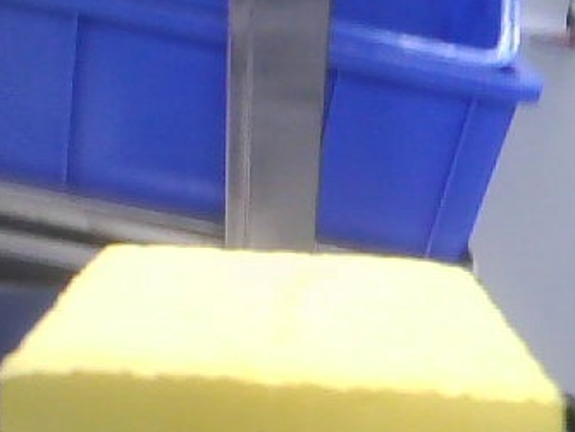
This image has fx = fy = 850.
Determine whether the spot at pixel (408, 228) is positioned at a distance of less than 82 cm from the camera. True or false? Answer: true
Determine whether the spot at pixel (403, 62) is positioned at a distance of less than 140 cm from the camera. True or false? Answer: true
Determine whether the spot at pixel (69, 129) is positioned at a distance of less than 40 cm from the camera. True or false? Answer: false
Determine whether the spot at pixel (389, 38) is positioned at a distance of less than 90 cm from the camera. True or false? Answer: true
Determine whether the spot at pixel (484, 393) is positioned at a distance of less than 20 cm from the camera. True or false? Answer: true
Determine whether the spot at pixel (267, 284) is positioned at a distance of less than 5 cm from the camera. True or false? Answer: false
